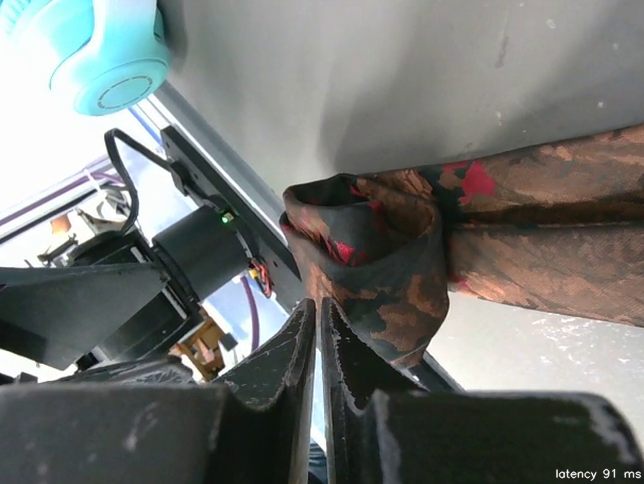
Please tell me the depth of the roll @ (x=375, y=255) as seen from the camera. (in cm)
13.7 centimeters.
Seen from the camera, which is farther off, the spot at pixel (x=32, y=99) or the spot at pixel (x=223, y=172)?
The spot at pixel (x=32, y=99).
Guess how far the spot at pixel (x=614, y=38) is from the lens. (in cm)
8.9 centimeters.
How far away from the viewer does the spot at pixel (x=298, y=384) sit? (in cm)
7.5 centimeters.
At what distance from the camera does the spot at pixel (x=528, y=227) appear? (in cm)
12.0 centimeters.
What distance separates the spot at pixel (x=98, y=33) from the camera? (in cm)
19.8 centimeters.
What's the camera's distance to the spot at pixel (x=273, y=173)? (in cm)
25.7 centimeters.
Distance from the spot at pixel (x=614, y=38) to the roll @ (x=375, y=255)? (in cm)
8.2 centimeters.
